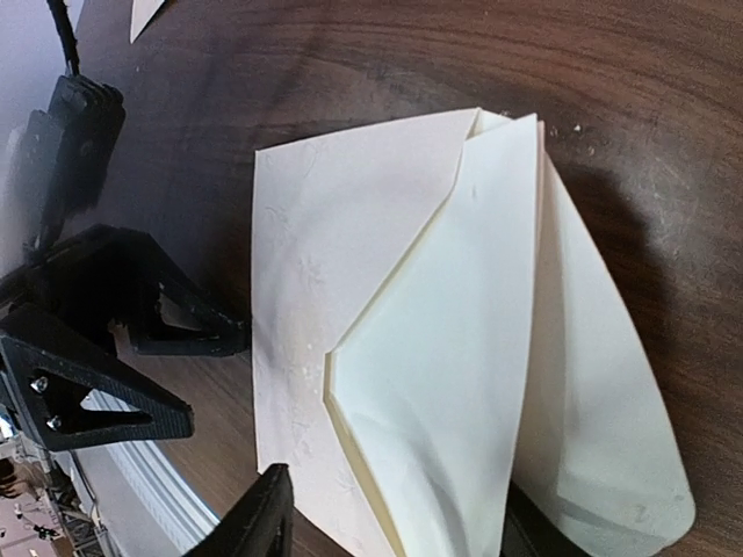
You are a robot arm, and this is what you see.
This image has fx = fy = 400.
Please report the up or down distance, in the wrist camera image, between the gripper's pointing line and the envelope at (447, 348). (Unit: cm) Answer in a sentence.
In the wrist view, the vertical jog that puts the tool tip in line with the envelope at (447, 348) is 2.4 cm up.
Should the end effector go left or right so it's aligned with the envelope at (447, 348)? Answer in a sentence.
Compared with the jaws, the envelope at (447, 348) is off to the right.
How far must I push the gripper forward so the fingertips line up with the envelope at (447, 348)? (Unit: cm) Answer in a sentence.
The forward offset of the envelope at (447, 348) from the gripper's fingertips along the gripper's axis is 2.9 cm.
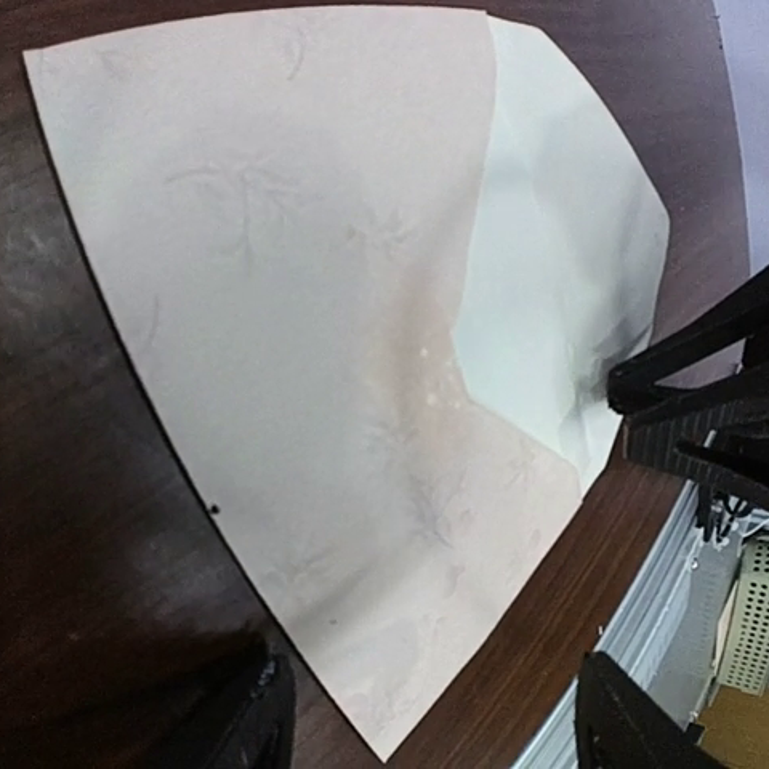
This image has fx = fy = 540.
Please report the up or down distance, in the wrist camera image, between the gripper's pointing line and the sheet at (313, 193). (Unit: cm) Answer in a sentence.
In the wrist view, the vertical jog that puts the tool tip in line with the sheet at (313, 193) is 8.3 cm up.
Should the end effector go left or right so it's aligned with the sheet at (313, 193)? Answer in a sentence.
Compared with the jaws, the sheet at (313, 193) is off to the left.
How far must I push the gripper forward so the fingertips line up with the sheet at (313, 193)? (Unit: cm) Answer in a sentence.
The forward offset of the sheet at (313, 193) from the gripper's fingertips along the gripper's axis is 3.3 cm.
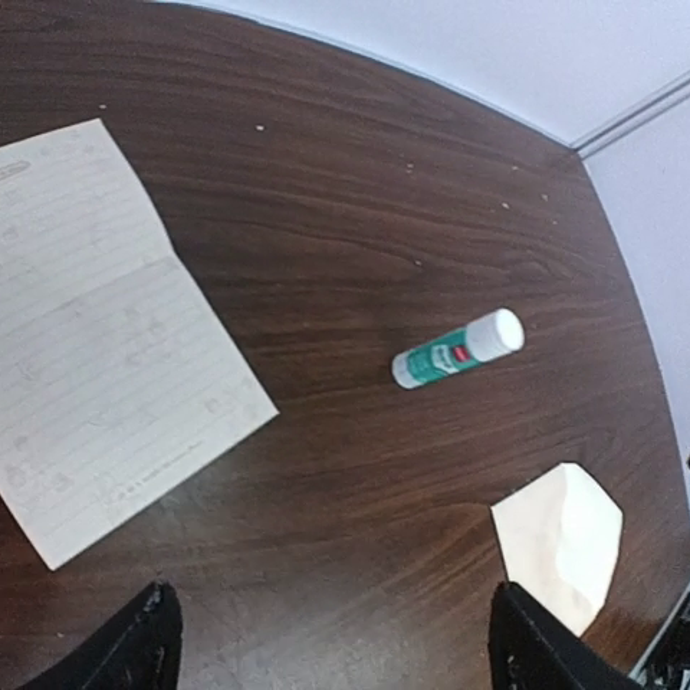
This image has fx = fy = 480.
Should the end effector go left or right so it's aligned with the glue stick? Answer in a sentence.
Compared with the jaws, the glue stick is off to the right.
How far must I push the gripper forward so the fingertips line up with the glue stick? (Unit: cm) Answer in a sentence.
The forward offset of the glue stick from the gripper's fingertips along the gripper's axis is 16.8 cm.
